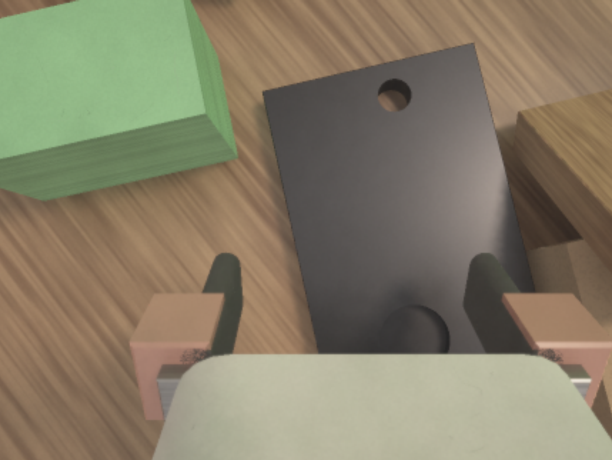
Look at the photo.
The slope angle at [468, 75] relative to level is 0 degrees.
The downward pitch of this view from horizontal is 83 degrees.
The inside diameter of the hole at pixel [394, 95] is 1.4 centimetres.
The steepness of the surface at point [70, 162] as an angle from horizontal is 90 degrees.
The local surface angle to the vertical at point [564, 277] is 0 degrees.
